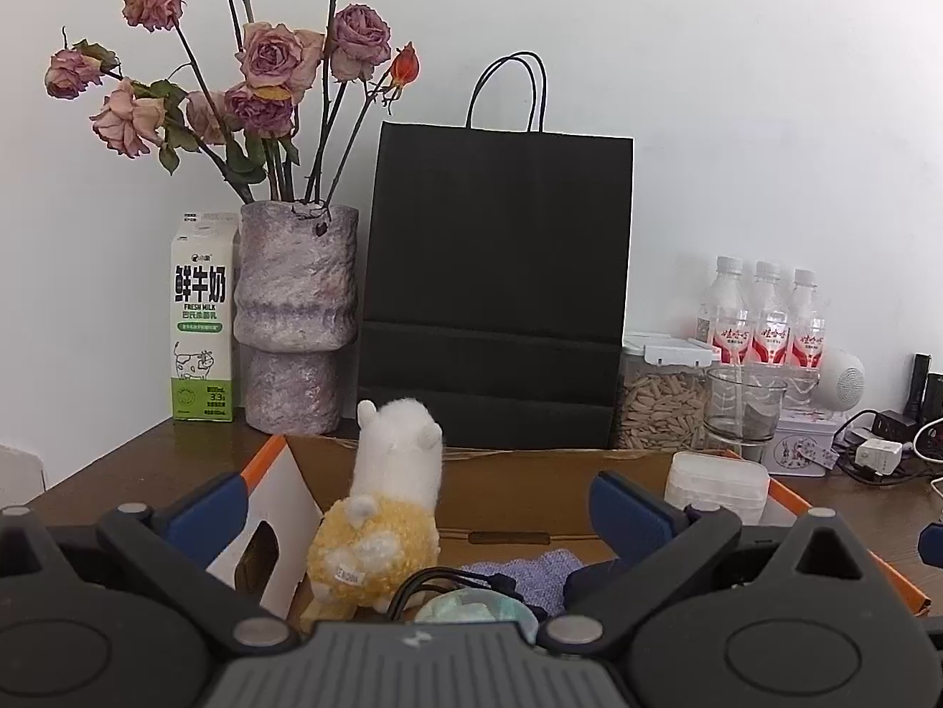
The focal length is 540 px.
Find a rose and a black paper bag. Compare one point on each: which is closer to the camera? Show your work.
Rose: pixel (126, 123), depth ≈ 39.4 cm
Black paper bag: pixel (501, 236), depth ≈ 49.4 cm
Comparison: 39.4 < 49.4
Answer: rose
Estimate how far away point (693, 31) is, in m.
0.532
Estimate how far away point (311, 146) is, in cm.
54.1
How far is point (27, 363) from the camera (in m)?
0.687
